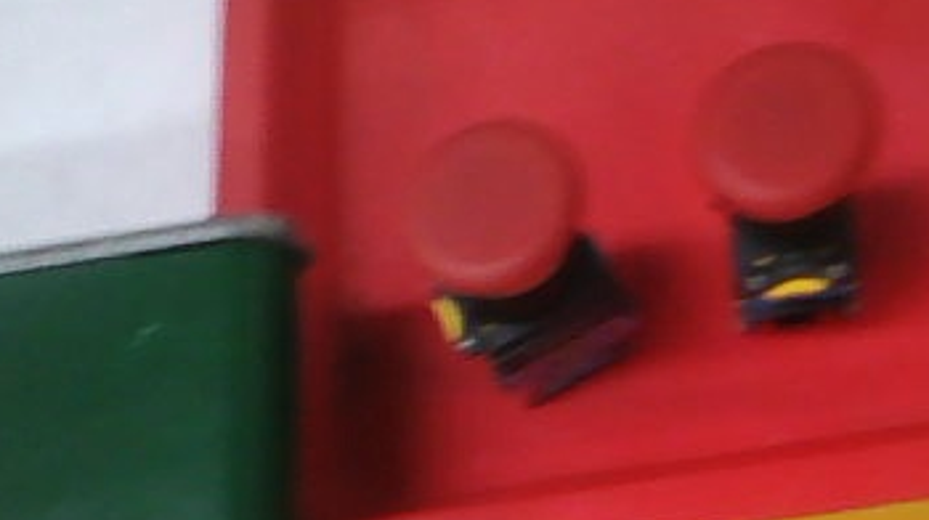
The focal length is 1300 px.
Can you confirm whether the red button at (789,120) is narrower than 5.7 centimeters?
Yep.
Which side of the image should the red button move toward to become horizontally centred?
left
